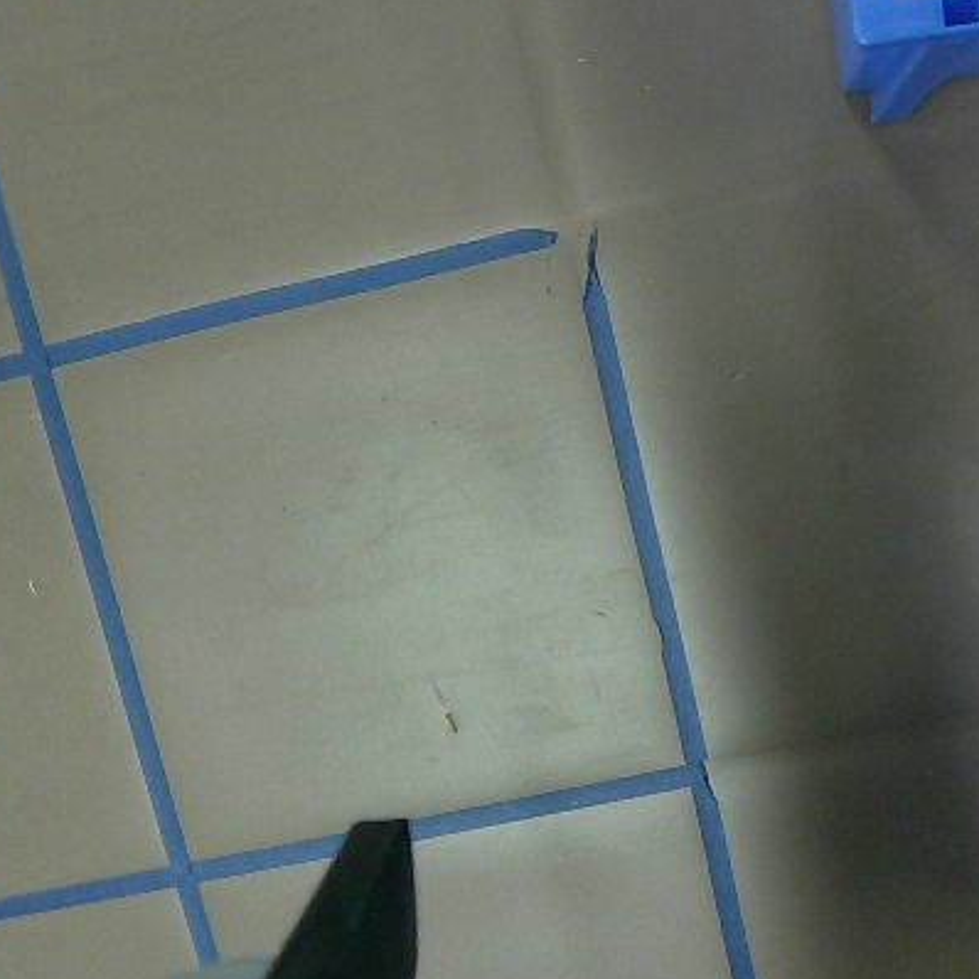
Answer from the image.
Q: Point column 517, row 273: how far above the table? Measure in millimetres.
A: 0 millimetres
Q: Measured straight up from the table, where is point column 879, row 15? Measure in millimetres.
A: 137 millimetres
